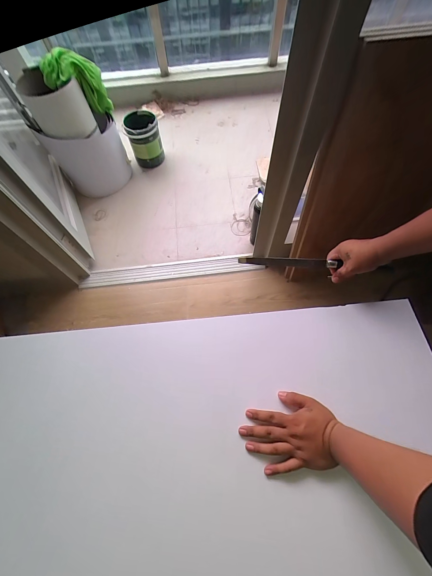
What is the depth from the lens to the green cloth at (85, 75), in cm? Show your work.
Edge pixels: (38, 65), (113, 104)
Real size across the line of sight ≈ 36.1 cm
Size in pixels = √((113 - 38)² + (104 - 65)²) = 85 px
Focal length ≈ 260 px
Distance = focal length × real size / size in pixels = 260 × 36.1 / 85 = 110.4 cm
